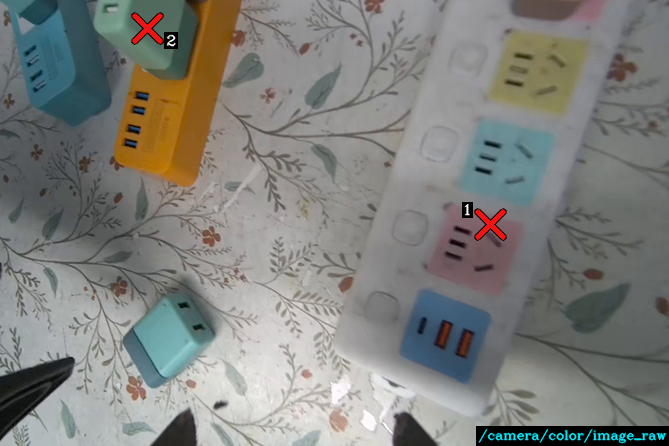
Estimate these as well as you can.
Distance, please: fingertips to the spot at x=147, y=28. approximately 19.6 cm
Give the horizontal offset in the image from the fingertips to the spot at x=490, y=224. right: 9.6 cm
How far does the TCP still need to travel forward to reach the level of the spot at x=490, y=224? approximately 7.6 cm
